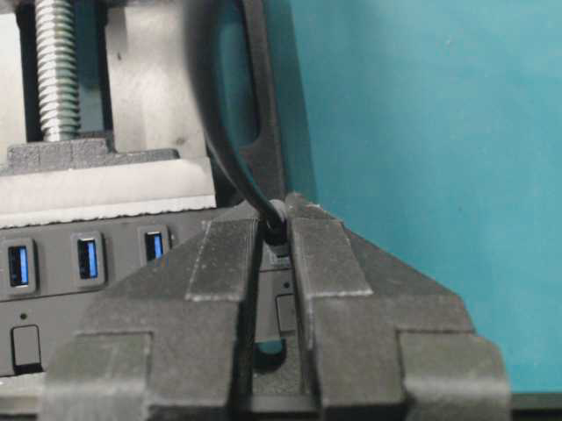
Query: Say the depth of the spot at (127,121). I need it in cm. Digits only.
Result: 21.5
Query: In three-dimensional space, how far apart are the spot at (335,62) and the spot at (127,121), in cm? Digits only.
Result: 9.9
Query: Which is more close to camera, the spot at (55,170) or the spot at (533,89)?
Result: spot at (55,170)
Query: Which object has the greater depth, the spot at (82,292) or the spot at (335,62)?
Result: spot at (335,62)
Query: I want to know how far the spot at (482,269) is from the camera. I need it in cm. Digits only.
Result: 25.2
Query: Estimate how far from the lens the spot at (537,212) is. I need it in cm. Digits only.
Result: 25.8
